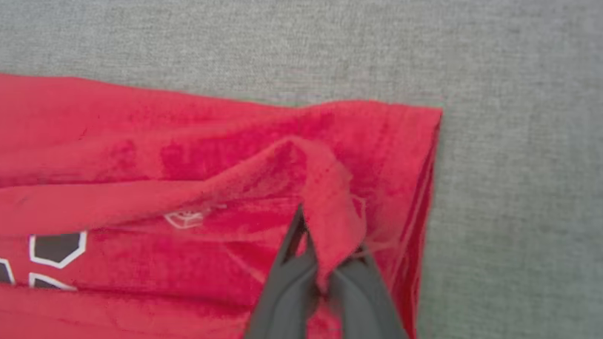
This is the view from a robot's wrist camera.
* **point (418, 139) depth from viewpoint:** 0.123 m
* **farthest of point (506, 294) and point (207, 291):** point (207, 291)
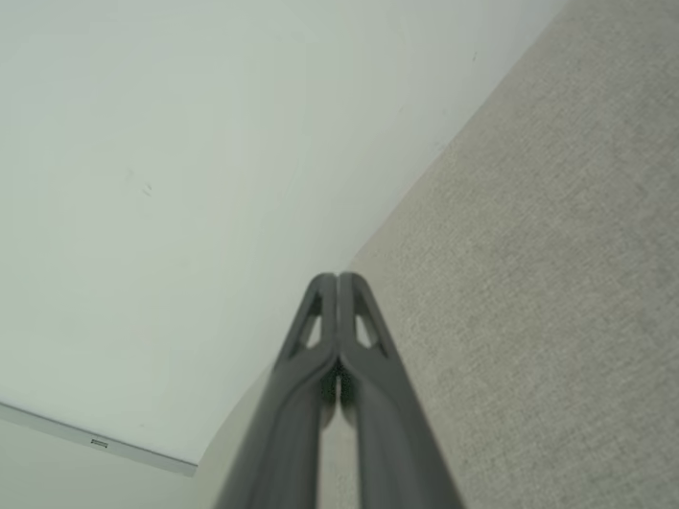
* **point (71, 333) depth from viewpoint:** 0.836 m
* **farthest of point (636, 196) and point (400, 120):** point (400, 120)
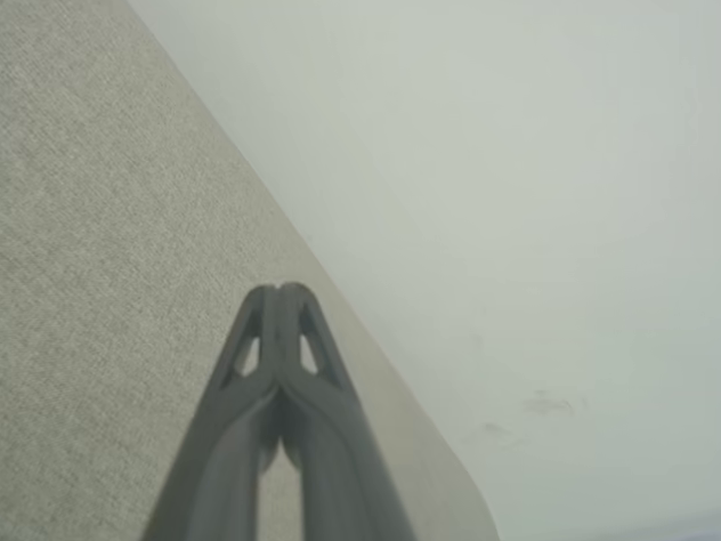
* **point (337, 180) depth from viewpoint:** 0.653 m
* **farthest of point (153, 470) and point (461, 344):** point (461, 344)
